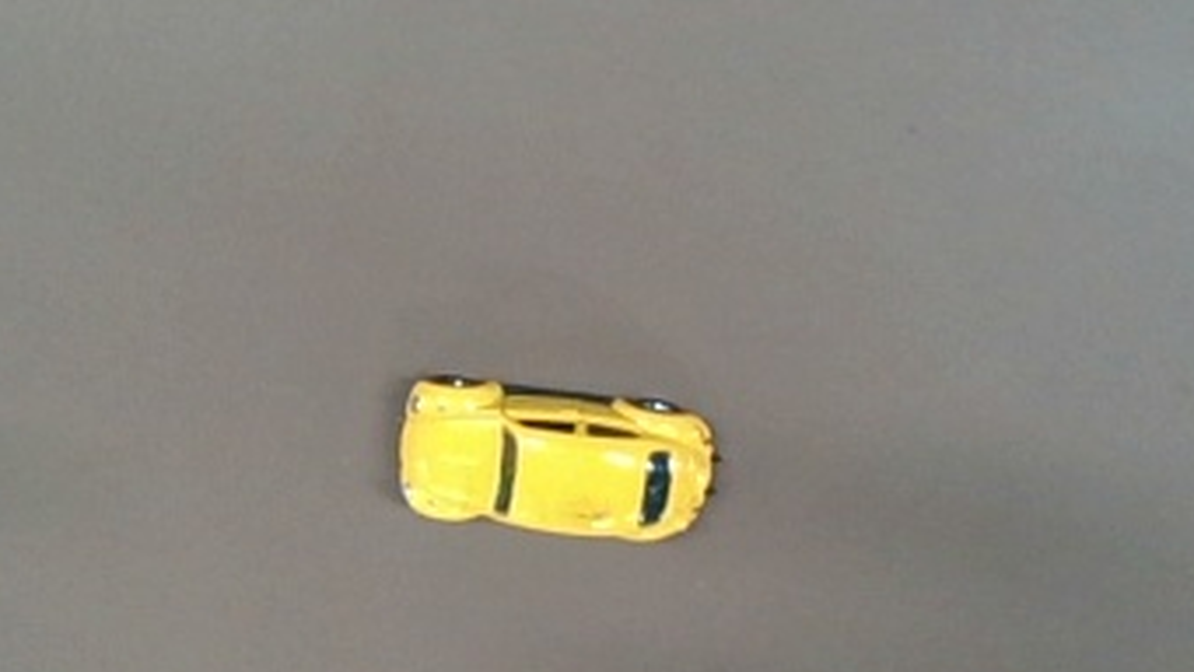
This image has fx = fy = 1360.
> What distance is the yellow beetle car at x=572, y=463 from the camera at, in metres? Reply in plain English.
The yellow beetle car at x=572, y=463 appears at a camera distance of 0.431m.
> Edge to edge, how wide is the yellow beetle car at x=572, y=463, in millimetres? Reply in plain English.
A gripper closing on the yellow beetle car at x=572, y=463 needs an opening of about 45mm.
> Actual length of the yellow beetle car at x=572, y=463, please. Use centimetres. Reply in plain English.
The real-world length of the yellow beetle car at x=572, y=463 comes to approximately 10.5cm.
